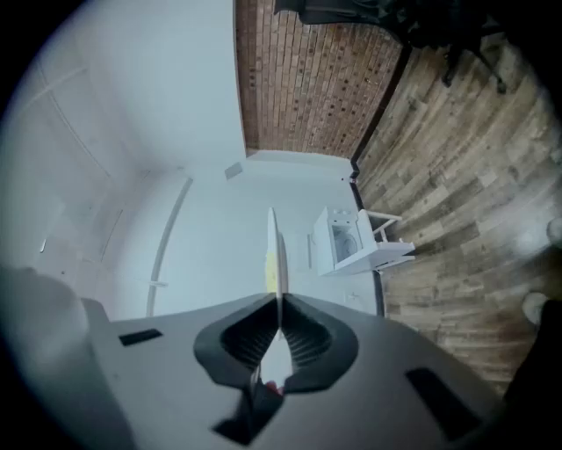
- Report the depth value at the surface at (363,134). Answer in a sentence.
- As far as I can tell, the surface at (363,134) is 1.21 m from the camera.
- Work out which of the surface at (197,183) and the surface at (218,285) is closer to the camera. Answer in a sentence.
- Comparing the surface at (197,183) with the surface at (218,285), the nearer to the camera is the surface at (218,285).
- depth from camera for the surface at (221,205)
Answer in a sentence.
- As far as I can tell, the surface at (221,205) is 1.26 m from the camera.
